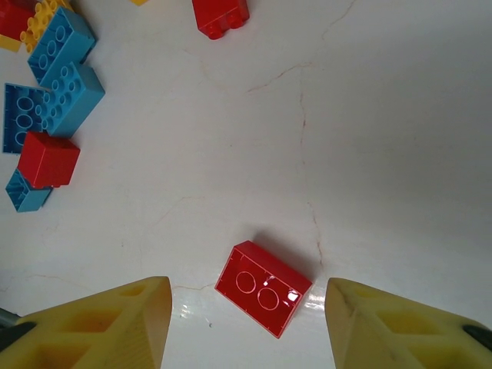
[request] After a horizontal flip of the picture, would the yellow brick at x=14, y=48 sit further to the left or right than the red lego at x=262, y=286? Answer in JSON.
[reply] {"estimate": "right"}
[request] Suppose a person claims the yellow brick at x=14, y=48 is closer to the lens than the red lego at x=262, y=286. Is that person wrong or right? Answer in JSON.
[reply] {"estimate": "wrong"}
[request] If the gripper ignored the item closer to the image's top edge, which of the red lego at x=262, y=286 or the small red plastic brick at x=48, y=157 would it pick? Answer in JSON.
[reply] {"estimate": "the red lego"}
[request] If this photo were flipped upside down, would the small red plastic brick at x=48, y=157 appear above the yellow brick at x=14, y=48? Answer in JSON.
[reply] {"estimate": "yes"}
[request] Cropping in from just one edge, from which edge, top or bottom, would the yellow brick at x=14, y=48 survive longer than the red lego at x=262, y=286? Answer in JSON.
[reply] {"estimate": "bottom"}
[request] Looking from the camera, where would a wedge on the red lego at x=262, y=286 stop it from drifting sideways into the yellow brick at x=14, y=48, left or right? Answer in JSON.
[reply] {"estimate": "left"}
